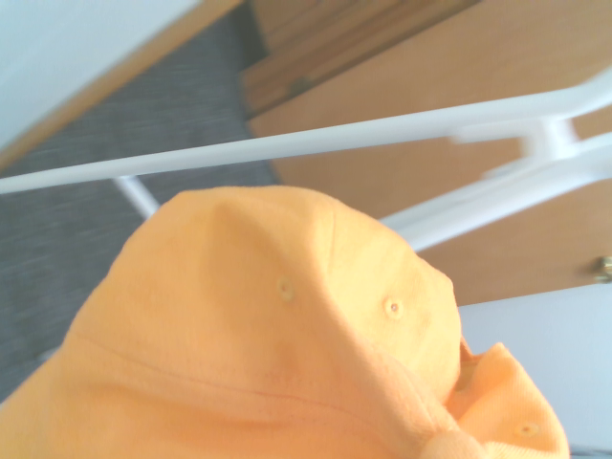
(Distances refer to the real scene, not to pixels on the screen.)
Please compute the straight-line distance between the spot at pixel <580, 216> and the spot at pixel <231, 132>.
roughly 1.15m
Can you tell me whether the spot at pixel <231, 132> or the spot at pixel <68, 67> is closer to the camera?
the spot at pixel <68, 67>
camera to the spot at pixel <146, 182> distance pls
roughly 1.68m
